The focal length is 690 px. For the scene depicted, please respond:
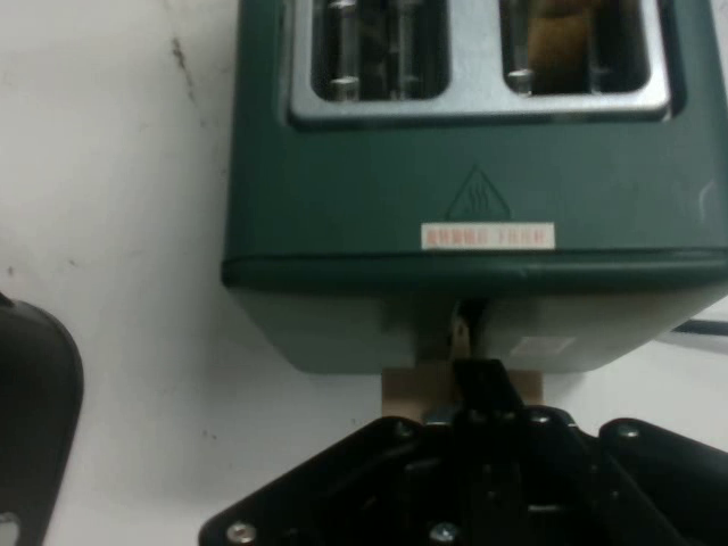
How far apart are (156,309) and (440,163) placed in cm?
20.0

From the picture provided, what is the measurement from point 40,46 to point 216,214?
0.14 m

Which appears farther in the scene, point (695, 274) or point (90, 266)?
point (90, 266)

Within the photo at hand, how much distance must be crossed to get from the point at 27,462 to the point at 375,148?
201mm

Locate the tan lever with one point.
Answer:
(412, 395)

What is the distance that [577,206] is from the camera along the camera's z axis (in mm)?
162

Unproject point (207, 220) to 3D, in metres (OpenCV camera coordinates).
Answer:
(-0.076, -0.025, 0.334)

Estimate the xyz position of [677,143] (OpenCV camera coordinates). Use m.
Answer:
(0.074, -0.031, 0.165)

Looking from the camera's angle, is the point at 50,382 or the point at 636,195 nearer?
the point at 636,195

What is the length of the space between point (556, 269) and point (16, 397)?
0.686 ft

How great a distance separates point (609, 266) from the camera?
15.9 cm

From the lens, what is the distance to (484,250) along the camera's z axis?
0.16 m

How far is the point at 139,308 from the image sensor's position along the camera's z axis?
0.32 m

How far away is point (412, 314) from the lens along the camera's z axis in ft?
0.61

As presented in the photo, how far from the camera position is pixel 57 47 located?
1.193 feet

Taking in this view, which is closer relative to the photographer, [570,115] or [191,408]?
[570,115]

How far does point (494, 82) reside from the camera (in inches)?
6.71

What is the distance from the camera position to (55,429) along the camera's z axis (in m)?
0.29
